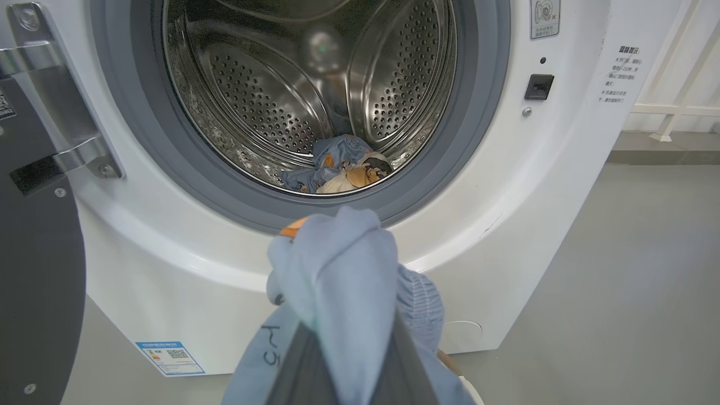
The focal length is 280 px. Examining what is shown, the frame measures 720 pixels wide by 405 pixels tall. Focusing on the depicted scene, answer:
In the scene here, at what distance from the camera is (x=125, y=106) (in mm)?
219

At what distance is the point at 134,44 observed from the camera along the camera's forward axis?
0.20 meters

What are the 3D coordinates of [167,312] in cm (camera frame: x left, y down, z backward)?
(24.3, 14.6, -34.3)

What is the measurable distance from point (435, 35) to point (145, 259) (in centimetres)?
56.3

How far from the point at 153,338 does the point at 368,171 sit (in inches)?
16.01

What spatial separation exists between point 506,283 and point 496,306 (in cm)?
5.2

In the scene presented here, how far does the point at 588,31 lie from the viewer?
214mm

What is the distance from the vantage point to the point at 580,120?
0.817 feet

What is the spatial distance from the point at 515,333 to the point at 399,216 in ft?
1.35

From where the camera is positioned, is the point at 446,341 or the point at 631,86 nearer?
the point at 631,86

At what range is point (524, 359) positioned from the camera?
0.49 m

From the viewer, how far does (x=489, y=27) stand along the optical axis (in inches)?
8.41

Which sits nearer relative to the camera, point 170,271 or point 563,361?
point 170,271

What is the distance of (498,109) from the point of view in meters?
0.26

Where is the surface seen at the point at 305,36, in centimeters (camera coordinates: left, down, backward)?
(9.3, -27.7, -47.2)

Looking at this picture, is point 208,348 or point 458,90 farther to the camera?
point 208,348

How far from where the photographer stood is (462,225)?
12.79 inches

